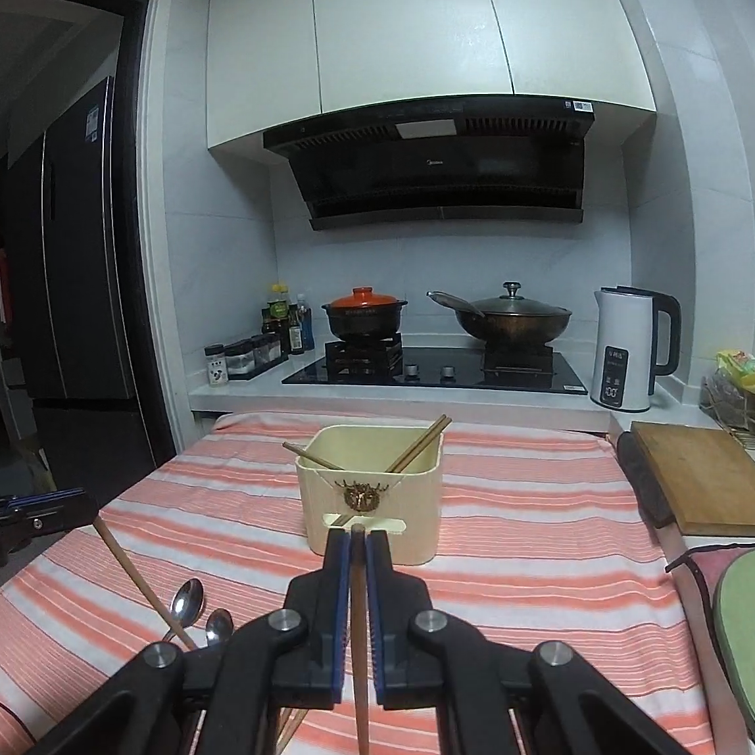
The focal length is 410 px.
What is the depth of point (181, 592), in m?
0.403
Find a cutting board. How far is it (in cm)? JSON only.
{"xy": [696, 483], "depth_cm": 38.9}
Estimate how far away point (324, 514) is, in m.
0.464
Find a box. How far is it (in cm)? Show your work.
Position in the image: (403, 504)
Edge pixels: (300, 490), (440, 497)
Size in pixels = sqrt((440 - 300)^2 + (497 - 490)^2) = 140 px
Real size ≈ 15.8 cm
Distance = focal length * real size / size in pixels = 410 * 15.8 / 140 = 46.3 cm
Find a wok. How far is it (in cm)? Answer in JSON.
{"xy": [510, 320], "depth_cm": 88.0}
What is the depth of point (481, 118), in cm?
74.7
